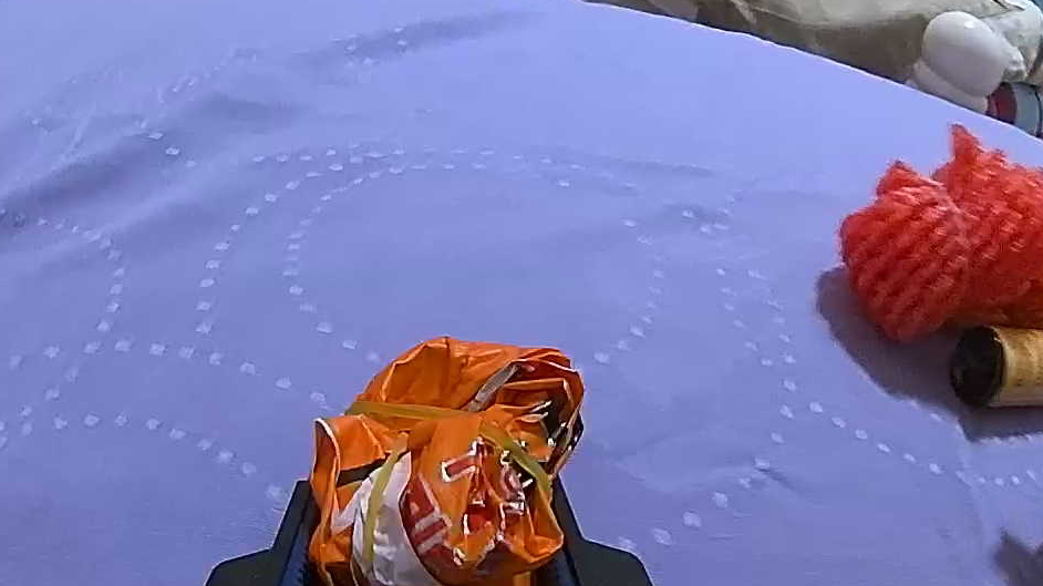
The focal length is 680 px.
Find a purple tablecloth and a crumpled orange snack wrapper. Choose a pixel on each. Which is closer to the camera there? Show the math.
Purple tablecloth: at (83, 253), depth ≈ 18.1 cm
Crumpled orange snack wrapper: at (448, 474), depth ≈ 8.9 cm
Comparison: 8.9 < 18.1
Closer: crumpled orange snack wrapper
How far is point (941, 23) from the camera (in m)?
0.293
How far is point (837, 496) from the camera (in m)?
0.137
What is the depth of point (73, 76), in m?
0.256
